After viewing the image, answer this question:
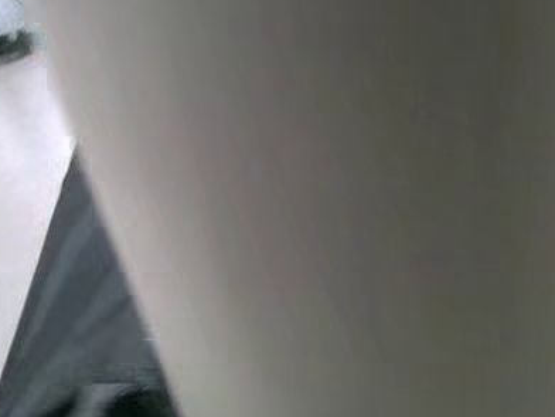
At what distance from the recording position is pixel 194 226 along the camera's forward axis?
6.1cm

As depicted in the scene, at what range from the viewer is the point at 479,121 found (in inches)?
2.28

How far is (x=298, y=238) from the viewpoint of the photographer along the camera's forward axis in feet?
0.202

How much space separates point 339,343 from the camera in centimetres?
6.7

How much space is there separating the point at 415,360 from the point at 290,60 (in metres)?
0.037

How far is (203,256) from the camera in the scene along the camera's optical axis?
0.063 metres

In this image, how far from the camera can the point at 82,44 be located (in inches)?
2.28

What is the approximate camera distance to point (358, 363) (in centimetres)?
6.9

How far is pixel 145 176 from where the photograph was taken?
0.061 metres

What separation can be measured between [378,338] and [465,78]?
0.030 metres

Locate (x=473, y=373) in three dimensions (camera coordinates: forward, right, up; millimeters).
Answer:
(70, 24, -20)

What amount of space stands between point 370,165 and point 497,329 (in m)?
0.023

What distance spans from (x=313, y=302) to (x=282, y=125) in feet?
0.065

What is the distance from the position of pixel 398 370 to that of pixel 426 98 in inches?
1.30

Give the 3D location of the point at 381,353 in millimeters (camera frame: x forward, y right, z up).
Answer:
(67, 12, -17)

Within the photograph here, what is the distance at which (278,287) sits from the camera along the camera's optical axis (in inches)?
2.51

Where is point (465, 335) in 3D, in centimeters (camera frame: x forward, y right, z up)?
(6.4, 2.1, -1.4)
